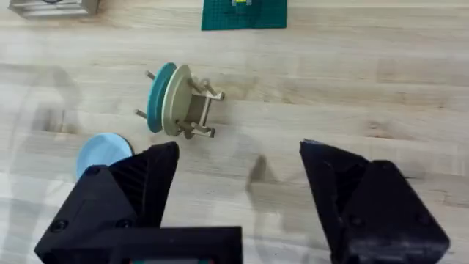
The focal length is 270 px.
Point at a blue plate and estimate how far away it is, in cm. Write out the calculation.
Pixel: (103, 153)
Edge pixels: (76, 161), (126, 139)
Span in the image = √((126 - 76)² + (161 - 139)²) = 55 px
Physical span ≈ 10.8 cm
Distance from the camera = focal length × physical span / span in the image = 270 × 10.8 / 55 = 53.0 cm
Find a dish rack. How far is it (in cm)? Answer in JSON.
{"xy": [192, 110], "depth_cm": 48.6}
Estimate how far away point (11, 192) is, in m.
0.526
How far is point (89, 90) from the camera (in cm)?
53.9
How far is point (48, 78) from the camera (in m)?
0.562
